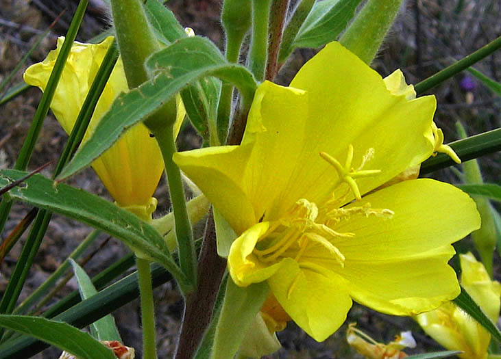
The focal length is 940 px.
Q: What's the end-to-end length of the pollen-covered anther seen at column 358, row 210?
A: 1.6 centimeters
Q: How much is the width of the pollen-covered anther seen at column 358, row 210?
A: 0.2 centimeters
